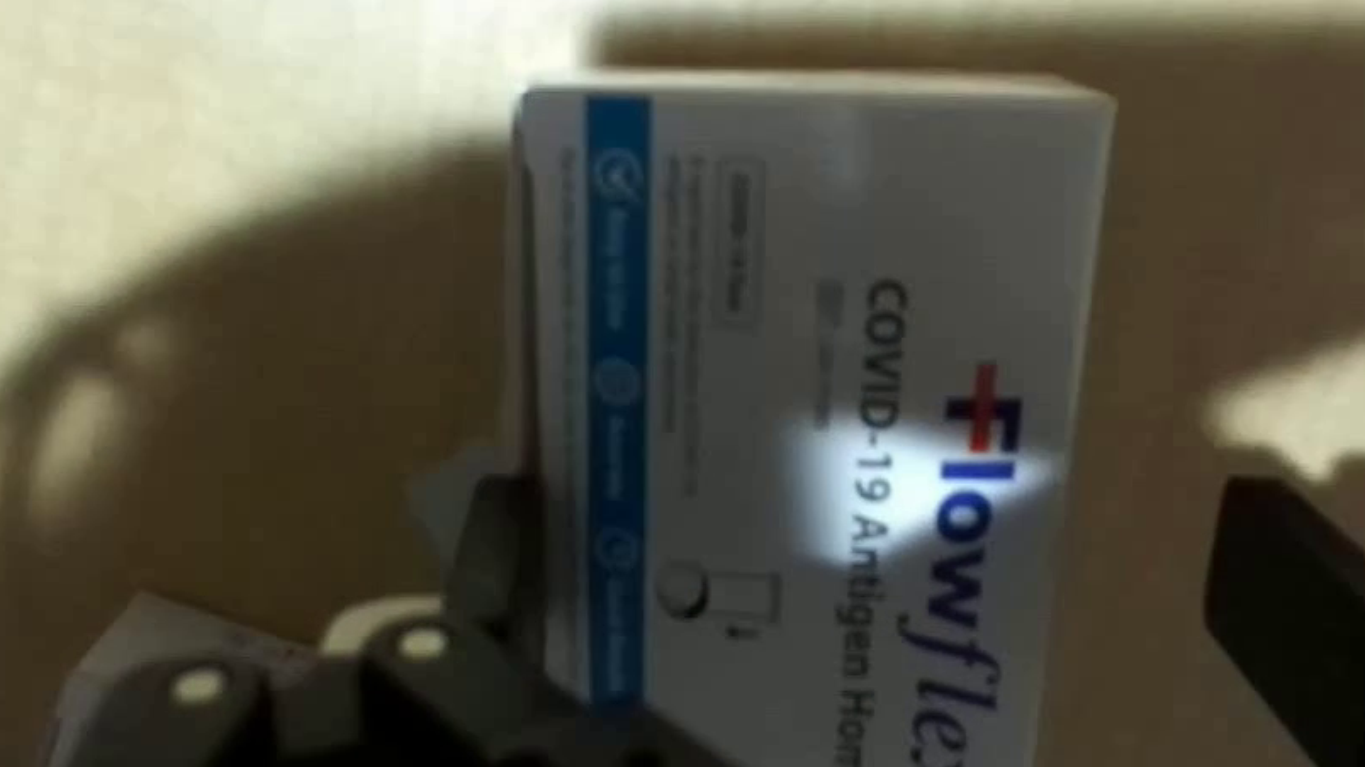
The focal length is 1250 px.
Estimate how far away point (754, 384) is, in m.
0.149
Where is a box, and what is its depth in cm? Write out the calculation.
Position in the image: (814, 231)
Opposite edges: (535, 439), (1070, 439)
Apparent size = 1070 − 535 = 535 px
Actual size ≈ 6.5 cm
Depth = focal length × actual size ÷ apparent size = 1250 × 6.5 ÷ 535 = 15.2 cm
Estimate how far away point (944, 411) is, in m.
0.149
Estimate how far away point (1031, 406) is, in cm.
14.8
